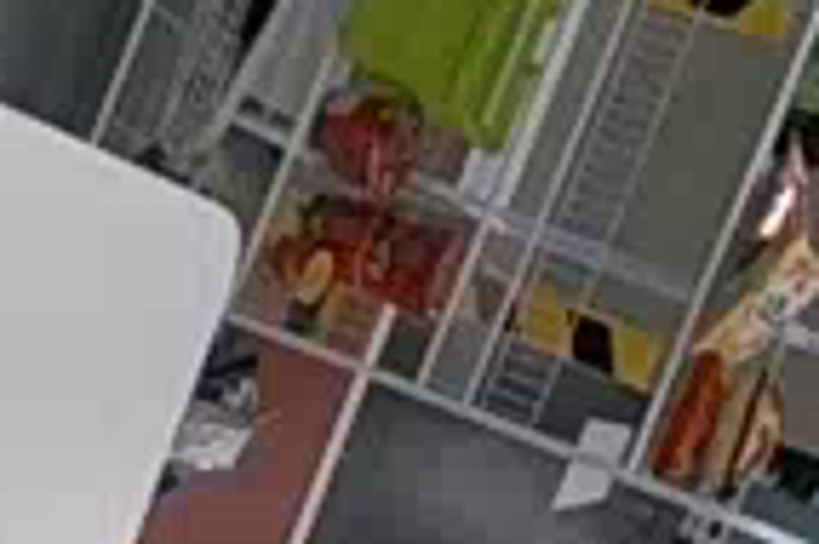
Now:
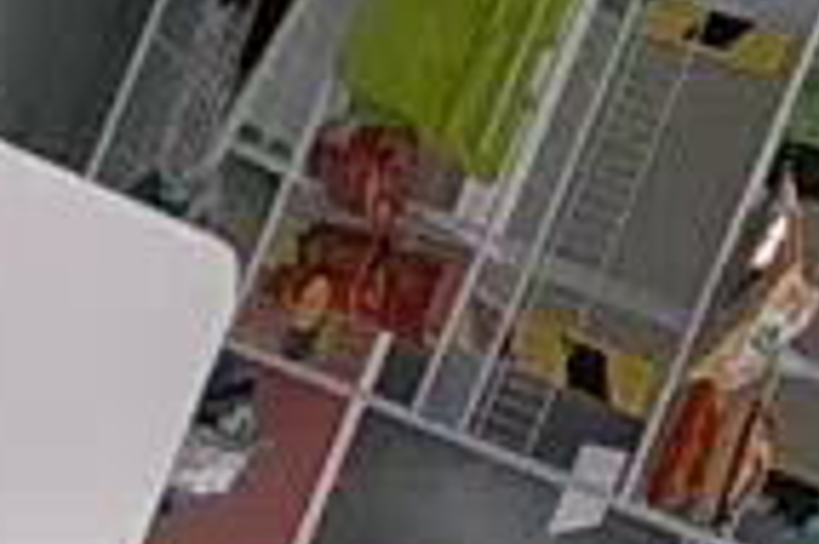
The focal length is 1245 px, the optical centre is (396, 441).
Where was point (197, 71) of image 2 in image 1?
[198, 43]
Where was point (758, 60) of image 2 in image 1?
[766, 28]
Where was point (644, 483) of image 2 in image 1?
[650, 457]
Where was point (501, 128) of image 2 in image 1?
[504, 99]
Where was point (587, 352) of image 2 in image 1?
[591, 324]
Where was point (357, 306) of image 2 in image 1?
[361, 279]
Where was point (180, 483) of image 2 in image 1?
[183, 459]
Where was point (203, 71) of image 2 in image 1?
[204, 43]
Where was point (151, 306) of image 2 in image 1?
[150, 274]
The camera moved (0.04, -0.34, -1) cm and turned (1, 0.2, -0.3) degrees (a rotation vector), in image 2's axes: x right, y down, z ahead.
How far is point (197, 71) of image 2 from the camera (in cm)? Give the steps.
In image 1: (198, 43)
Lens distortion: small
Corrected for the turn = (198, 43) rotated by (-1, -0.2, 0.3) degrees = (197, 66)
Disparity in y = 66 - 71 = -5 px, too small to triangulate
Depth ≈ 181.7 cm
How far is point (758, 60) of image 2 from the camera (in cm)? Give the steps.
In image 1: (766, 28)
Lens distortion: small
Corrected for the turn = (766, 28) rotated by (-1, -0.2, 0.3) degrees = (761, 54)
Disparity in y = 54 - 60 = -6 px, too small to triangulate
Depth ≈ 217.2 cm
